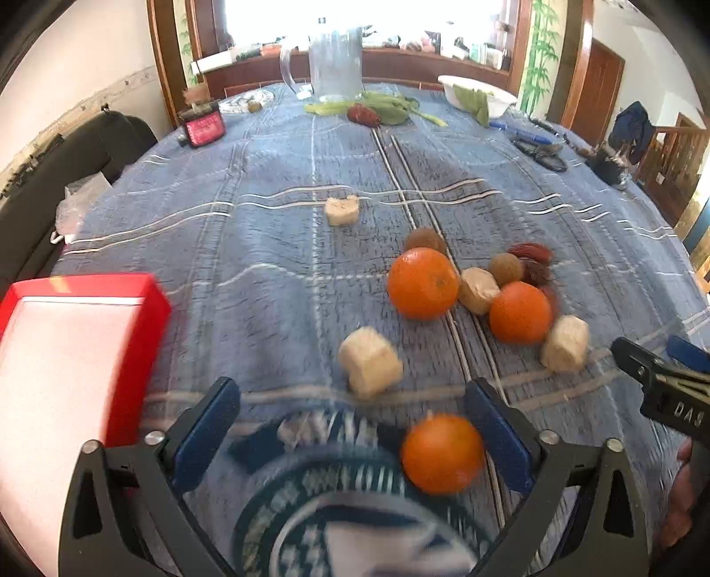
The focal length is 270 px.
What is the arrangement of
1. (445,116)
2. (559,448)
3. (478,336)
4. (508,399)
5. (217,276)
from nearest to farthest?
(559,448), (508,399), (478,336), (217,276), (445,116)

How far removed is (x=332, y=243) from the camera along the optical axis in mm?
165

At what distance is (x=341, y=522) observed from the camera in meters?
0.076

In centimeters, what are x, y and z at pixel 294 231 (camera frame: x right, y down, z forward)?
(-3.7, -4.5, 17.0)

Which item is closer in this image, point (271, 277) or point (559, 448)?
point (559, 448)

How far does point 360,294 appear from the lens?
0.467 ft

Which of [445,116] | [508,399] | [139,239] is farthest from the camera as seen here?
[445,116]

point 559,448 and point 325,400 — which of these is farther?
point 325,400

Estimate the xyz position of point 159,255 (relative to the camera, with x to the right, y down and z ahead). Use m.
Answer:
(-0.143, -0.033, 0.164)

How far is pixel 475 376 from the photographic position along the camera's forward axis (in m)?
0.115

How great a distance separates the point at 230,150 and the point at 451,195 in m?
0.248

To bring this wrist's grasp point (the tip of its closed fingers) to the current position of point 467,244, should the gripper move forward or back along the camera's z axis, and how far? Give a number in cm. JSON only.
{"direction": "forward", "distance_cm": 3.4}

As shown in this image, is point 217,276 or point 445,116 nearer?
point 217,276

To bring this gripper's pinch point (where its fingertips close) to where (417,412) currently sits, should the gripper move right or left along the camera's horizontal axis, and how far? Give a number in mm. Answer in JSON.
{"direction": "right", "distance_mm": 28}

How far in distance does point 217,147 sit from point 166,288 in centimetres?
23.4

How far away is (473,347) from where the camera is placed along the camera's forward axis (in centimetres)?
12.4

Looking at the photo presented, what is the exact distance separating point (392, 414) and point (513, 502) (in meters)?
0.072

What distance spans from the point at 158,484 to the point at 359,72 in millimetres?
464

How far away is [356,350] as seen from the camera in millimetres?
102

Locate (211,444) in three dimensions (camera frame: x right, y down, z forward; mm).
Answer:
(-49, 50, 76)

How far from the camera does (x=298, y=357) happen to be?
0.394 ft

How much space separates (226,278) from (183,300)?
0.031 meters

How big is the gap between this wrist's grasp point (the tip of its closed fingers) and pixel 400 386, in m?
0.027

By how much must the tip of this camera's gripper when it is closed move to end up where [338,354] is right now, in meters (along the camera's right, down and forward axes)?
(-0.006, -0.010, -0.008)

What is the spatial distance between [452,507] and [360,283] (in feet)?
0.387

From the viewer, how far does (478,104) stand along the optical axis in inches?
12.22

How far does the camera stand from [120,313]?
10.4 cm
